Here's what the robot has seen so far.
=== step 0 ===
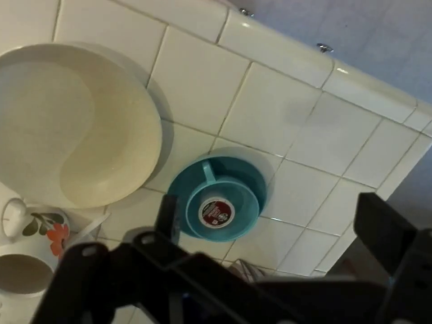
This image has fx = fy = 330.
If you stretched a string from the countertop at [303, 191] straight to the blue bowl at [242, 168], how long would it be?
Close to 139 millimeters.
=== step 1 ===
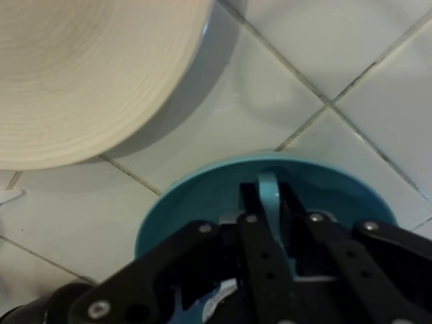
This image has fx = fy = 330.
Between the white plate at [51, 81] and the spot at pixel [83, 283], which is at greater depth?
It's the spot at pixel [83, 283].
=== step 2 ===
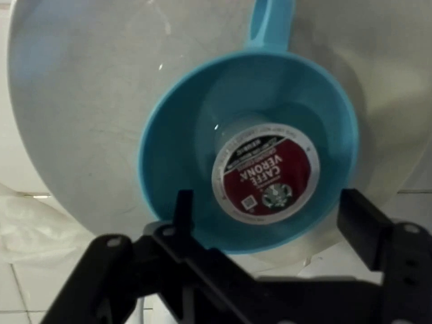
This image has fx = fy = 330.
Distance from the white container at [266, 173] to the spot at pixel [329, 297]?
approx 67 millimeters
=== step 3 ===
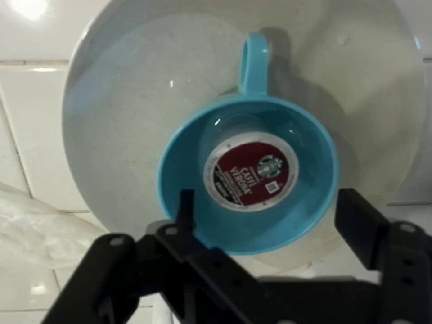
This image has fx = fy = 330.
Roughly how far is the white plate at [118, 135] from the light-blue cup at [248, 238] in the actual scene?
roughly 104 millimeters
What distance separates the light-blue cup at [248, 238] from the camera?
About 193 millimeters.
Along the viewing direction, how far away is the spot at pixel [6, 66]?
Close to 199 millimeters.
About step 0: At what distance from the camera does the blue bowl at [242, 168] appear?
Maybe 449 millimeters.
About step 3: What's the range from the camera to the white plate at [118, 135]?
It's about 210 millimeters away.
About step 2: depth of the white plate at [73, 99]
Depth: 174 millimeters.
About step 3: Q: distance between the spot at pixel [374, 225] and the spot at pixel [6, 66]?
About 219 millimeters apart.
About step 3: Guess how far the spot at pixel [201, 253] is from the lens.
Around 99 millimeters.
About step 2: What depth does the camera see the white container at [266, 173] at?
Depth: 149 millimeters.
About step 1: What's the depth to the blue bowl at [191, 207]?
The depth is 186 millimeters.
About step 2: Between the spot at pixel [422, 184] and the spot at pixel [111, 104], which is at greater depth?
the spot at pixel [422, 184]
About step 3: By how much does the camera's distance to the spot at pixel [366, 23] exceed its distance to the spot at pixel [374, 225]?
53 millimeters behind.
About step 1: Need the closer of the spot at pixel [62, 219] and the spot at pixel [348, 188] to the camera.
The spot at pixel [348, 188], I think.
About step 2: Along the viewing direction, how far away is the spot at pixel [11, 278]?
Its depth is about 248 millimeters.
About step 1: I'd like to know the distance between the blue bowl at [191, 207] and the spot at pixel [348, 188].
My estimate is 83 millimeters.
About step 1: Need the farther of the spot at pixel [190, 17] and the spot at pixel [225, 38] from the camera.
The spot at pixel [225, 38] is deeper.
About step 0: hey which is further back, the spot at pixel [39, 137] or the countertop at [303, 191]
That's the countertop at [303, 191].
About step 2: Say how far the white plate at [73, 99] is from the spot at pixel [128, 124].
About 31 millimeters apart.
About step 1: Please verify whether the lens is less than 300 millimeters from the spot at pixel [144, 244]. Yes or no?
Yes
